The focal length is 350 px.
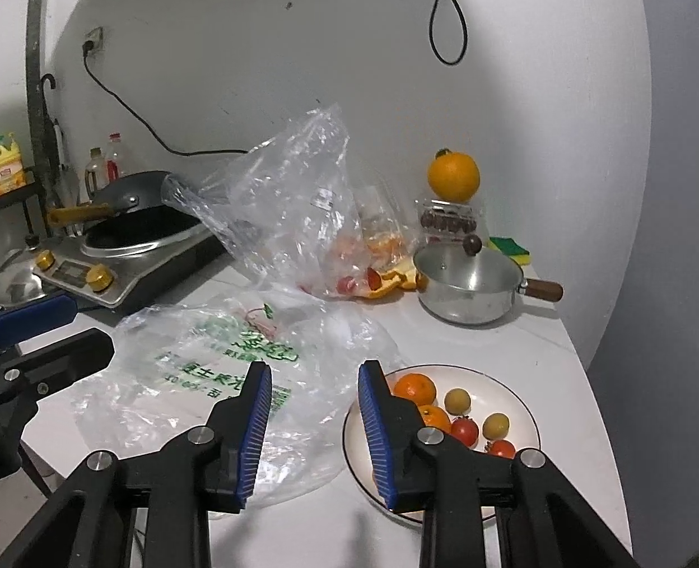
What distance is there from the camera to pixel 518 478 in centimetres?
6.3

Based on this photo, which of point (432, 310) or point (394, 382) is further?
point (432, 310)

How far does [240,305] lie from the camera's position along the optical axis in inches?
17.23

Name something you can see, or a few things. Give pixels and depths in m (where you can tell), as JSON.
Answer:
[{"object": "empty printed plastic bag", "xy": [208, 367], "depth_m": 0.379}, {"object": "large orange", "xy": [454, 177], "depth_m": 0.562}, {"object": "steel saucepan", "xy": [471, 286]}, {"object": "white plate", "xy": [516, 405], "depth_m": 0.296}, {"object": "induction cooker", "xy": [135, 250], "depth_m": 0.479}]

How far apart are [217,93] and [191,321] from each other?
1.932 feet

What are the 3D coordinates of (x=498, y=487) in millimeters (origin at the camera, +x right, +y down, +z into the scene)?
(36, 47, 65)

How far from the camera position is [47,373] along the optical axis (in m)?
0.09

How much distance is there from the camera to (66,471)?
0.21 meters

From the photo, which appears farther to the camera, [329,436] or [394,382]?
[394,382]

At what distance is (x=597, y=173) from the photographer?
59.1 centimetres

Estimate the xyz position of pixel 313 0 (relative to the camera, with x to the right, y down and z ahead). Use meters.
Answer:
(-0.058, -0.611, 0.558)

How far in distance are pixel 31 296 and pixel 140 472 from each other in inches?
29.88

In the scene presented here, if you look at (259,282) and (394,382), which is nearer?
(394,382)

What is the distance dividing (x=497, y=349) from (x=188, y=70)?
0.89m

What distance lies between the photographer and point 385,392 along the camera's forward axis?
103 millimetres

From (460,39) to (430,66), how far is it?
9.3 cm

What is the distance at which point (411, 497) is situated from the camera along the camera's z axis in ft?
0.22

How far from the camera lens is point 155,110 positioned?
738mm
